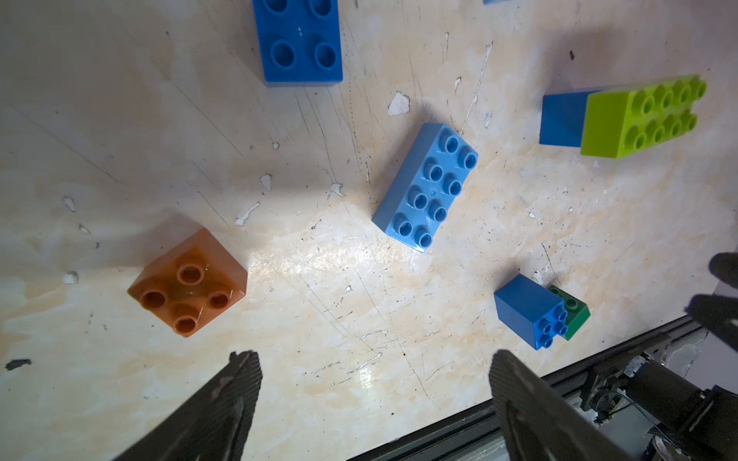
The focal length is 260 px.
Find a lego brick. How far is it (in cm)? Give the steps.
Location: (425, 188)
Opposite edges: (400, 170), (453, 200)
Apparent span = √((453 − 400)² + (200 − 170)²) = 61 px
True span ≈ 3.5 cm
Depth = focal length × true span ÷ apparent span = 260 × 3.5 ÷ 61 = 14.9 cm
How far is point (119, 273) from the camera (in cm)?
11.5
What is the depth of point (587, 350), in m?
0.334
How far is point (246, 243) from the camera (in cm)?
13.2
